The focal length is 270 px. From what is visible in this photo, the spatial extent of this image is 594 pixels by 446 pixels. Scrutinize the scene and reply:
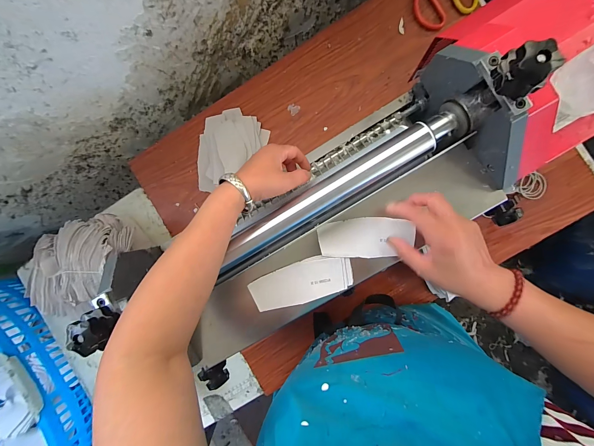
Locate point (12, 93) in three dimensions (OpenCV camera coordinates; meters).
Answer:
(-0.459, -0.208, 0.438)

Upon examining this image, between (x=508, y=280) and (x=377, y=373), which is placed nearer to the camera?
(x=377, y=373)

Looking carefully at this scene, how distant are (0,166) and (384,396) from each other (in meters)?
0.790

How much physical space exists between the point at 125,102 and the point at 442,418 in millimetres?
738

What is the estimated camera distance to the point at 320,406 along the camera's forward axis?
0.763 feet

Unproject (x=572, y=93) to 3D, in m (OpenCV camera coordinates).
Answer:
(0.344, -0.162, 0.339)

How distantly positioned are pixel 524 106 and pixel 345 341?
331 millimetres

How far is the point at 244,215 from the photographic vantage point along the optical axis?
1.429 feet

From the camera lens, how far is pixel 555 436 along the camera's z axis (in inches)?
7.48

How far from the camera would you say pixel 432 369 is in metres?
0.248

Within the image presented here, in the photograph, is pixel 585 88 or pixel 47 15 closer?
pixel 585 88

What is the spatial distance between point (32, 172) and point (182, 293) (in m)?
0.611

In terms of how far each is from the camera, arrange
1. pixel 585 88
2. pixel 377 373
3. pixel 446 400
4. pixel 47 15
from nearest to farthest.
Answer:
pixel 446 400 < pixel 377 373 < pixel 585 88 < pixel 47 15

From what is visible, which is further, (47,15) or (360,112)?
(360,112)

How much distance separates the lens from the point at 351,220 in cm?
39.4

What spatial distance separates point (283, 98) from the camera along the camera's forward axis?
586mm

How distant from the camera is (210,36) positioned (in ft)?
1.849

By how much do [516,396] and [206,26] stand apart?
709 millimetres

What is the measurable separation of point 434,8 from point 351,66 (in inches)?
7.97

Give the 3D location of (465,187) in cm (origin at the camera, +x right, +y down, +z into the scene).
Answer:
(23.5, -4.9, 37.8)

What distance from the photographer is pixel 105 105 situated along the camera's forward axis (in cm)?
56.2

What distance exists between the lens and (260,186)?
337 mm

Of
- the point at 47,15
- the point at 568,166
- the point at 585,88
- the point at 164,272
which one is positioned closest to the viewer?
the point at 164,272
